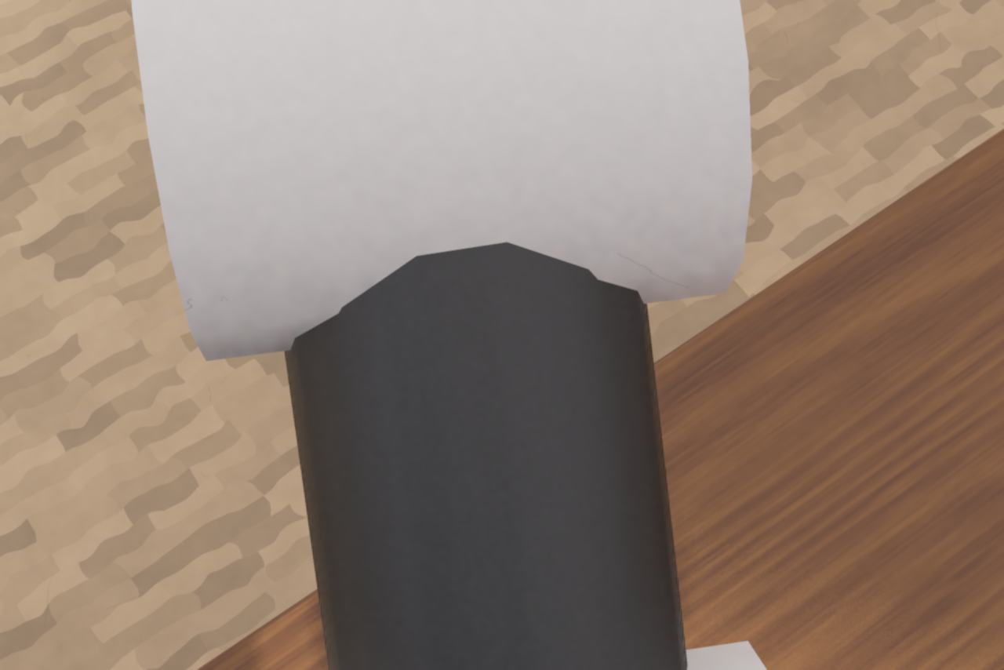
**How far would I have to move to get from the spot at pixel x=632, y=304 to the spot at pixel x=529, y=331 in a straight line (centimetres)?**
approx. 2.3 centimeters

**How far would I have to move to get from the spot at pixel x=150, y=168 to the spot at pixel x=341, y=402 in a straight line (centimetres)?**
approx. 127.2 centimeters

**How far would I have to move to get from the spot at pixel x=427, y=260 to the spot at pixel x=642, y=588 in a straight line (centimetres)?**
approx. 6.5 centimeters

